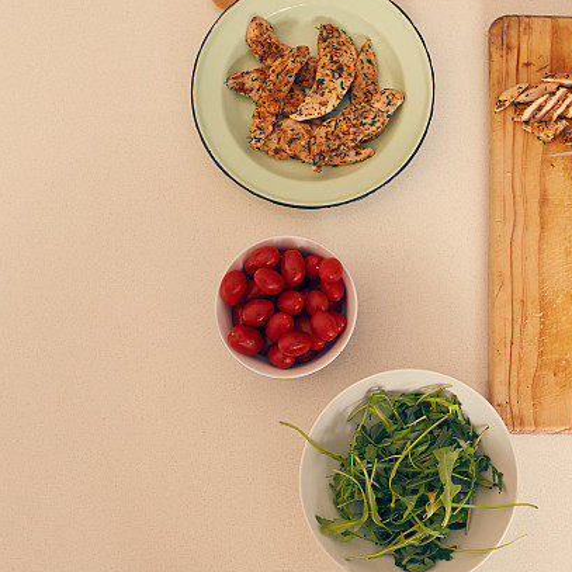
Nearer to camera: the green ceramic plate near (302, 28), or the white bowl of arugula near (408, 479)? Answer: the white bowl of arugula
